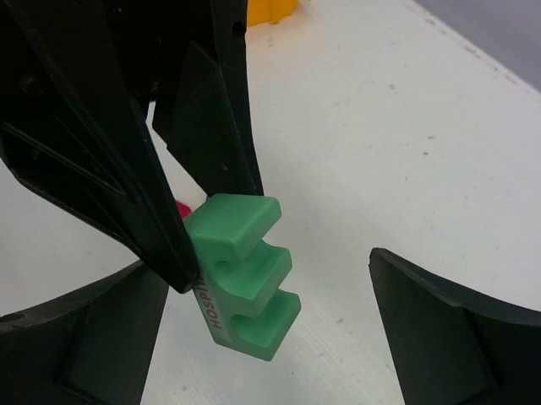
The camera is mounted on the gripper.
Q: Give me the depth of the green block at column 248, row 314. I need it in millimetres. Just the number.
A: 120
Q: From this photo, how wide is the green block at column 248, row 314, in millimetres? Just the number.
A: 38
